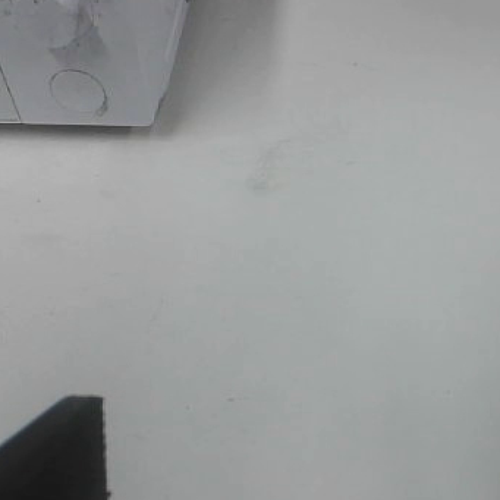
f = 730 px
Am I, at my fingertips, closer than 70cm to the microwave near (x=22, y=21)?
yes

